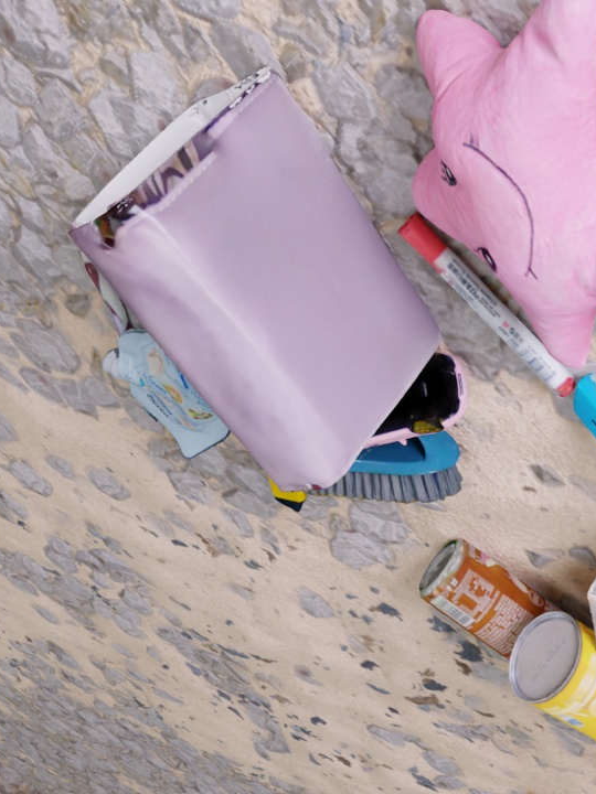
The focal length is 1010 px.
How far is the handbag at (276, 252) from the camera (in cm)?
58.5
